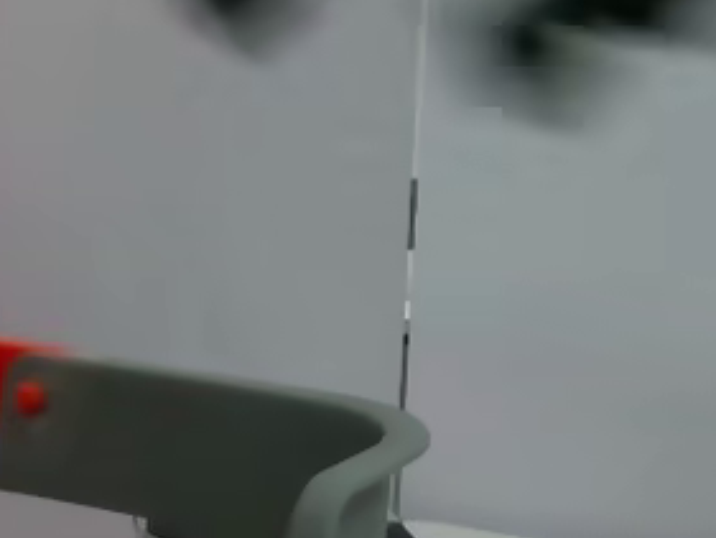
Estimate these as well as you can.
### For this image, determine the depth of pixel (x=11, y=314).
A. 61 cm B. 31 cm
A. 61 cm

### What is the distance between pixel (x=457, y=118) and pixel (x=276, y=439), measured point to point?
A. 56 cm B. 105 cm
A. 56 cm

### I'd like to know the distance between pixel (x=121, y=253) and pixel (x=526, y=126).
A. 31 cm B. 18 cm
A. 31 cm

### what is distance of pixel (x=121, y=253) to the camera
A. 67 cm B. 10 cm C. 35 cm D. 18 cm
A. 67 cm

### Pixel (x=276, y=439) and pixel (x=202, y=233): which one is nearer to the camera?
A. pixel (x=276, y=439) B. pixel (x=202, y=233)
A. pixel (x=276, y=439)

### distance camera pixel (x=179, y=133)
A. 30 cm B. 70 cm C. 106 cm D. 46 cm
B. 70 cm

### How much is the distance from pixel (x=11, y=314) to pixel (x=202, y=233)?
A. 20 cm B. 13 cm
B. 13 cm

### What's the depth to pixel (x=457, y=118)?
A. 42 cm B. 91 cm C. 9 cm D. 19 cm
B. 91 cm

